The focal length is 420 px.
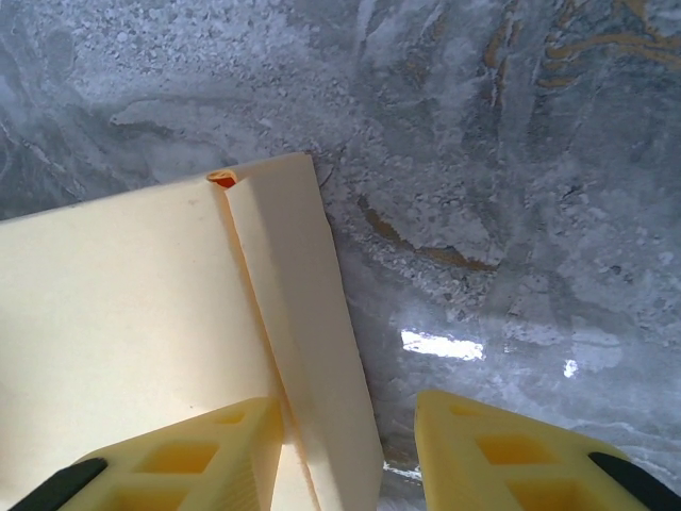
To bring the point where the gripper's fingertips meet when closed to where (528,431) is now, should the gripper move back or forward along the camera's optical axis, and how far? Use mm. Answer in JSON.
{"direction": "back", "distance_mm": 23}

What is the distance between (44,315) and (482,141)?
118 mm

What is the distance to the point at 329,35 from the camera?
0.101m

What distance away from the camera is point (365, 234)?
11.5 centimetres

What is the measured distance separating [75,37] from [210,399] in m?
0.111

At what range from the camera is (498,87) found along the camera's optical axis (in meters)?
0.094

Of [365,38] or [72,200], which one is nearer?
[365,38]

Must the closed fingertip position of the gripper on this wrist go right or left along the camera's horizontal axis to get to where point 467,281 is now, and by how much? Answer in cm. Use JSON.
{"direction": "right", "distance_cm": 3.3}

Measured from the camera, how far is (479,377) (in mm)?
120

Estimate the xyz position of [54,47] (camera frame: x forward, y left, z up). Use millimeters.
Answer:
(123, 86, 62)

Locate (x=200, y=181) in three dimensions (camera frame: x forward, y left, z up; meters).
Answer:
(0.081, 0.028, 0.015)

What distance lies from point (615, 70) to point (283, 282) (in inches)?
3.27

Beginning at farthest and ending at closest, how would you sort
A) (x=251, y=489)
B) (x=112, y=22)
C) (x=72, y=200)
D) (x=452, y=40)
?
1. (x=72, y=200)
2. (x=112, y=22)
3. (x=452, y=40)
4. (x=251, y=489)

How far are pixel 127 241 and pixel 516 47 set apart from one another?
0.314 feet

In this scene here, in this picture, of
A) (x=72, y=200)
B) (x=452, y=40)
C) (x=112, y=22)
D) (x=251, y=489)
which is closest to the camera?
(x=251, y=489)

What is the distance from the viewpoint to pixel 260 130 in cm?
11.4

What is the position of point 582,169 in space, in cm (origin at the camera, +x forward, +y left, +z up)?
(9.5, -5.5, 2.0)

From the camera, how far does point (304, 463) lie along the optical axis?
0.096 meters

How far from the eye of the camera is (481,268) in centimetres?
10.9

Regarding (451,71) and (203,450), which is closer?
(203,450)

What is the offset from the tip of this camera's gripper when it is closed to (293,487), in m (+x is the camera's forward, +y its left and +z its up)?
(0.006, 0.013, -0.020)

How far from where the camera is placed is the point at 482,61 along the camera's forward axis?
9.3cm

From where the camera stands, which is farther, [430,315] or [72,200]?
[72,200]

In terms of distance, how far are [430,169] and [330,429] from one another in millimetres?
68

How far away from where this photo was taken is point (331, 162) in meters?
0.111

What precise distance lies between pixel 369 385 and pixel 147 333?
6.9 cm

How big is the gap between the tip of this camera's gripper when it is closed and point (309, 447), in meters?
0.012
